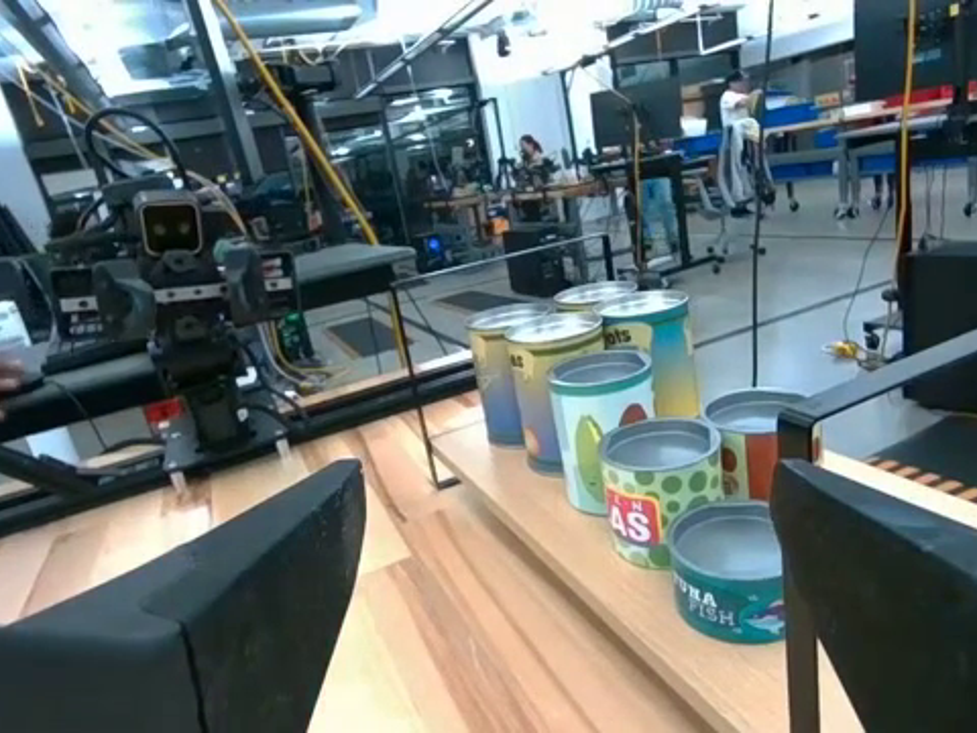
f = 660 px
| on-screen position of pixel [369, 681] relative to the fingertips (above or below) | below |
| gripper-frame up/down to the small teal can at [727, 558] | down 12.6 cm |
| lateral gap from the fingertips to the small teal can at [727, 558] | right 8.3 cm |
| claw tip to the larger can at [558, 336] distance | 32.3 cm |
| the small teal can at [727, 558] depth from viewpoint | 29.2 cm |
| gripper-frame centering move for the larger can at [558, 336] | right 1.6 cm and down 7.5 cm |
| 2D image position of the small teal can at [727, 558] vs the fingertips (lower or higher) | lower |
